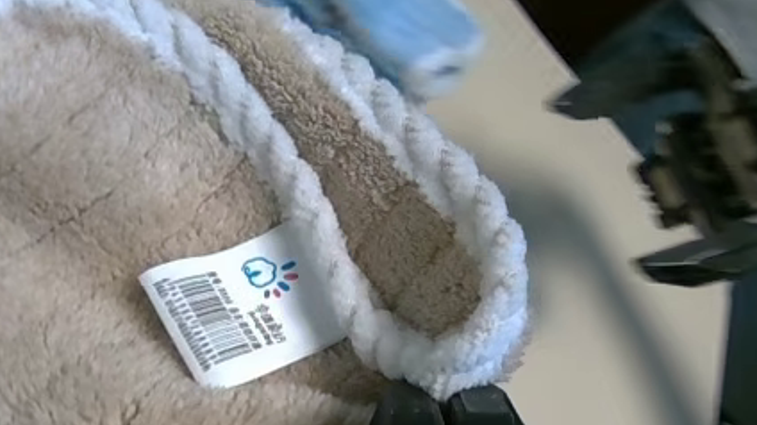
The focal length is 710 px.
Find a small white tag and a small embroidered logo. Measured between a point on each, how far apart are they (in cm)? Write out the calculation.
Small white tag: at (245, 313), depth ≈ 17.3 cm
Small embroidered logo: at (265, 274), depth ≈ 17.5 cm
Difference in the image plane ≈ 1.1 cm
Depth difference = 17.5 − 17.3 = 0.2 cm
Straight-line distance = √(difference in the image plane² + depth difference²) = √(1.1² + 0.2²) = 1.1 cm
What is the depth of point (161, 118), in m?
0.182
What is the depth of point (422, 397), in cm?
14.7
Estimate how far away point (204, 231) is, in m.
0.181
